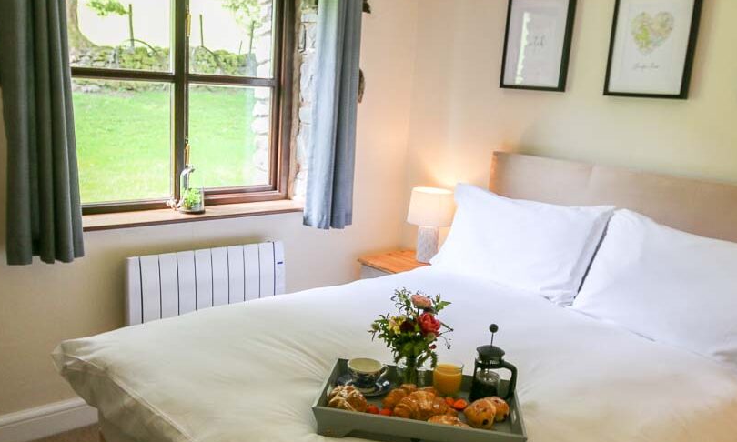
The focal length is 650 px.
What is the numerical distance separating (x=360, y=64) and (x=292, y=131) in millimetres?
510

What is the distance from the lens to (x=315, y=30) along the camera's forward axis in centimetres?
331

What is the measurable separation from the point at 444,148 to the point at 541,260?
1107 mm

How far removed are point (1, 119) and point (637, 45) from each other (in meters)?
2.57

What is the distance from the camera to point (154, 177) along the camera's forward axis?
308 cm

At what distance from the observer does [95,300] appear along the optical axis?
9.05 ft

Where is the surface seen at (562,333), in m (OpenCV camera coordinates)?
(0.67, 0.39, 2.29)

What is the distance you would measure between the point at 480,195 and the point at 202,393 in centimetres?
187

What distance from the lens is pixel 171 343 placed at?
1935 millimetres

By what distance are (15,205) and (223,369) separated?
3.70ft

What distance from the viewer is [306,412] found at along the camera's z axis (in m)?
1.61

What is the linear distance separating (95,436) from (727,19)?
3.06 meters

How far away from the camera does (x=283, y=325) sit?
7.02ft

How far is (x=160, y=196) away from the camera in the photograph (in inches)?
123

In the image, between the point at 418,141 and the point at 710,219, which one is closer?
the point at 710,219

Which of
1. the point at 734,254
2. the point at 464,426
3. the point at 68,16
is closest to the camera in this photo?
the point at 464,426

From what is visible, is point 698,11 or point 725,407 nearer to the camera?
point 725,407

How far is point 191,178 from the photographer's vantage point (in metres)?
3.15

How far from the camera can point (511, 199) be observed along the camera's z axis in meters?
3.16

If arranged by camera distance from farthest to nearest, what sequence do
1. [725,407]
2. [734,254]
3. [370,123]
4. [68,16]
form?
[370,123], [68,16], [734,254], [725,407]

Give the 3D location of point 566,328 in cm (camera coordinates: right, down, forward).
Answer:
(69, 38, 234)

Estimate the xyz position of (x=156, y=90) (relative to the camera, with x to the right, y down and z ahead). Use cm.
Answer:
(-99, -61, 302)

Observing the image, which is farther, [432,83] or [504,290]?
[432,83]
